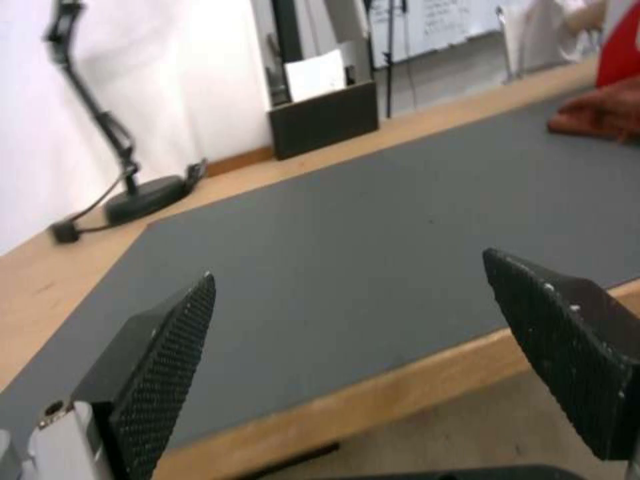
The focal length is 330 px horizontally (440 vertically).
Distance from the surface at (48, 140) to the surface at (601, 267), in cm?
Roughly 96.7cm in a straight line.
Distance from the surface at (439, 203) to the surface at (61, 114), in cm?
Roughly 81.0cm in a straight line.
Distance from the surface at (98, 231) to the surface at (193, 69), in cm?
Roughly 33.3cm in a straight line.
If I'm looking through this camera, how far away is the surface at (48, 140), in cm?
The depth is 72.7cm.
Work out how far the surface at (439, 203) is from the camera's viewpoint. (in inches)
The camera is 13.5in from the surface at (439, 203).
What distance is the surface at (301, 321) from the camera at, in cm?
24.3cm from the camera.
